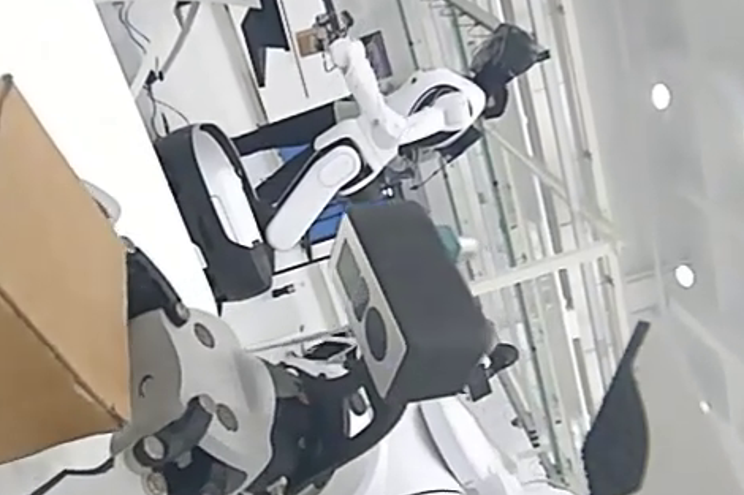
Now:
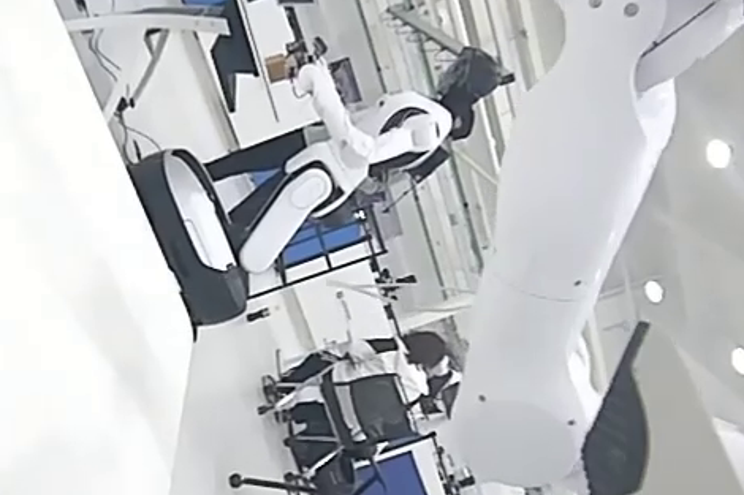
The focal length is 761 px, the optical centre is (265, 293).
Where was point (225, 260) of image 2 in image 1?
[251, 236]
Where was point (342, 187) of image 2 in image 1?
[371, 165]
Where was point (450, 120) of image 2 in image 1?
[483, 99]
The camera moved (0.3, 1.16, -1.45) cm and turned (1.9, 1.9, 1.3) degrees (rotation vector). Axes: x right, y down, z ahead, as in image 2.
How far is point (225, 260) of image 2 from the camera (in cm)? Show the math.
Match in image 1: (251, 236)
Lens distortion: small
Without the rotation = (251, 236) rotated by (-1.9, -1.9, -1.3) degrees = (225, 262)
Disparity in y = 262 - 260 = 2 px, too small to triangulate
Estimated depth ≈ 292.4 cm
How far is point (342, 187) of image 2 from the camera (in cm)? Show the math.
Match in image 1: (371, 165)
Lens distortion: small
Without the rotation = (371, 165) rotated by (-1.9, -1.9, -1.3) degrees = (342, 189)
Disparity in y = 189 - 187 = 2 px, too small to triangulate
Estimated depth ≈ 294.7 cm
